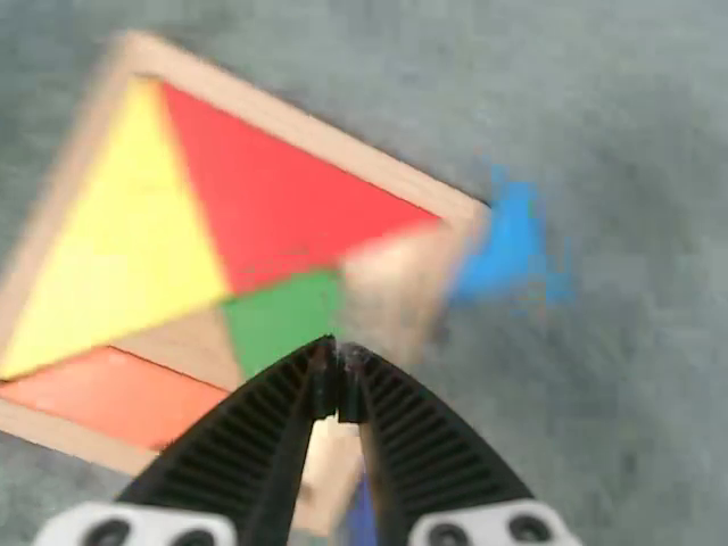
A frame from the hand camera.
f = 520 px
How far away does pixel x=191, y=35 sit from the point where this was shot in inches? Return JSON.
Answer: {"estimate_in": 6.3}
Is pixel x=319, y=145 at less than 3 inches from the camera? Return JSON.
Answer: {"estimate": false}
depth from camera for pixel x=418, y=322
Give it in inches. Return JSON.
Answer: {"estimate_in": 6.9}
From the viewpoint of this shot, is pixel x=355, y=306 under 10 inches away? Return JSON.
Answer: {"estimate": true}
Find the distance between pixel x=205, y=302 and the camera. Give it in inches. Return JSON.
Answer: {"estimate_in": 6.2}
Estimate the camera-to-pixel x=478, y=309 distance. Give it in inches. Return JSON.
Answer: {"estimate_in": 7.0}
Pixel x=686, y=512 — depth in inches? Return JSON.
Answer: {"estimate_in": 7.5}
